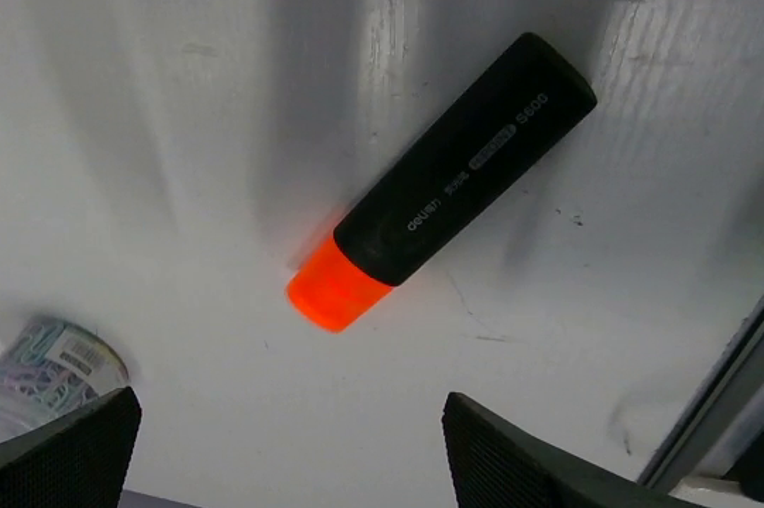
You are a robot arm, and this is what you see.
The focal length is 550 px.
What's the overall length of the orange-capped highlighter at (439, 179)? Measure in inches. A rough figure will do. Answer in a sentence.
At its longest, the orange-capped highlighter at (439, 179) measures roughly 4 inches.
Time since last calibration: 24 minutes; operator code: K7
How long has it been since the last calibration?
24 minutes
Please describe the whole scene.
A black highlighter with a bright orange end lies diagonally on a scuffed white surface. A clear container of pastel-coloured clips with a barcode label is partly visible at the left edge. Two dark gripper fingers reach in from the bottom, and a grey metallic edge runs along the lower right.
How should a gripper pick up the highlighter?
Close the jaws gently across the middle of its dark body, from one long side to the other.
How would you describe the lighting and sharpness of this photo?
Dim, uneven and slightly soft
